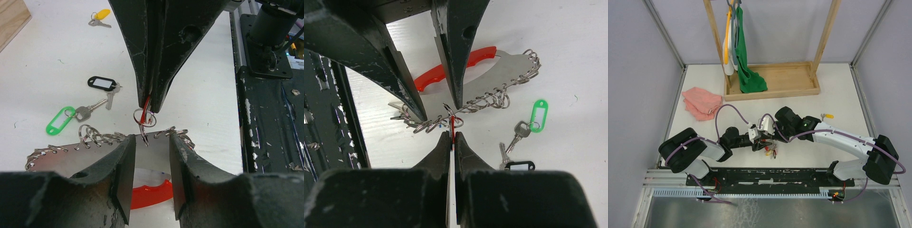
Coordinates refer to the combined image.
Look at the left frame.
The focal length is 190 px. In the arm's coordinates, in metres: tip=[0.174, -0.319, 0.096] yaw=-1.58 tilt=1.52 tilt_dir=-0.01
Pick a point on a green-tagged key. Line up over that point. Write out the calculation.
Green-tagged key: at (60, 121)
Spot straight below the gripper: (151, 137)
Error right in the picture ≈ -0.129 m
Error up in the picture ≈ 0.070 m
Picture right, in the arm's axes = (cos(yaw), sin(yaw)) = (cos(-1.58), sin(-1.58)) = (-0.009, -1.000)
Picture up, in the arm's axes = (-sin(yaw), cos(yaw)) = (1.000, -0.009)
Move = error right · picture right + error up · picture up = -0.129 · (-0.009, -1.000) + 0.070 · (1.000, -0.009) = (0.071, 0.128) m
Target = tip + move = (0.174, -0.319) + (0.071, 0.128) = (0.245, -0.191) m
Distance to move = √(0.071² + 0.128²) = 0.146 m
Lined up before moving (within 0.02 m)? 0.146 ≥ 0.02, so no
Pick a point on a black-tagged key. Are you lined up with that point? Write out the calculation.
Black-tagged key: at (102, 84)
Spot straight below the gripper: (151, 137)
Error right in the picture ≈ -0.082 m
Error up in the picture ≈ 0.139 m
Picture right, in the arm's axes = (cos(yaw), sin(yaw)) = (cos(-1.58), sin(-1.58)) = (-0.009, -1.000)
Picture up, in the arm's axes = (-sin(yaw), cos(yaw)) = (1.000, -0.009)
Move = error right · picture right + error up · picture up = -0.082 · (-0.009, -1.000) + 0.139 · (1.000, -0.009) = (0.140, 0.081) m
Target = tip + move = (0.174, -0.319) + (0.140, 0.081) = (0.314, -0.238) m
Distance to move = √(0.140² + 0.081²) = 0.162 m
Lined up (within 0.02 m)? 0.162 ≥ 0.02, so no
